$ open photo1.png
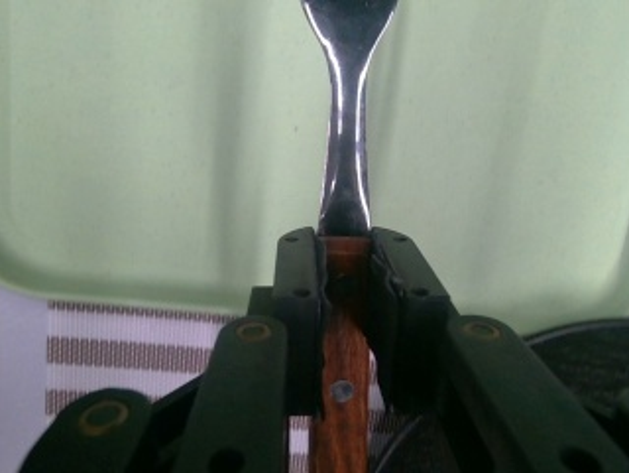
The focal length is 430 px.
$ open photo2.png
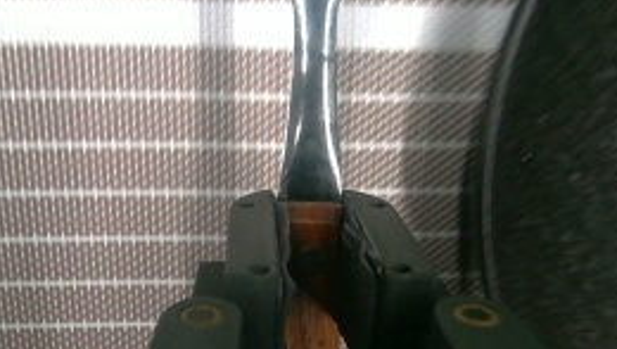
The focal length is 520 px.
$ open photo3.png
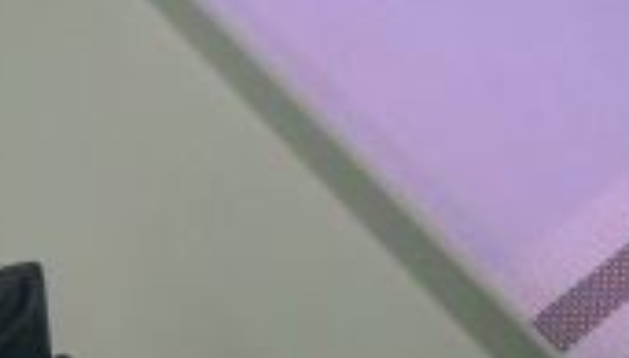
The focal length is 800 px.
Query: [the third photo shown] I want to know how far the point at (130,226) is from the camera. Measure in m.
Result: approximately 0.217 metres
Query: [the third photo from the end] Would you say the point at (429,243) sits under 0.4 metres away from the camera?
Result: yes
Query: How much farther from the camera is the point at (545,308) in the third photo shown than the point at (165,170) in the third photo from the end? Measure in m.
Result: 0.051 metres
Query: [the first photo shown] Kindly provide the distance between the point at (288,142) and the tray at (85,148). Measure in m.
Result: approximately 0.073 metres
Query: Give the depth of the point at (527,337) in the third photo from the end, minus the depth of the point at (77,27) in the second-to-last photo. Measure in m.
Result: 0.042 metres
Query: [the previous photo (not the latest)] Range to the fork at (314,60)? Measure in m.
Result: approximately 0.094 metres
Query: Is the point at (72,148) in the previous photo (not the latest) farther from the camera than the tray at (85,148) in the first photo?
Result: no
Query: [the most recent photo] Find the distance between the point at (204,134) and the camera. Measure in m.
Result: approximately 0.236 metres
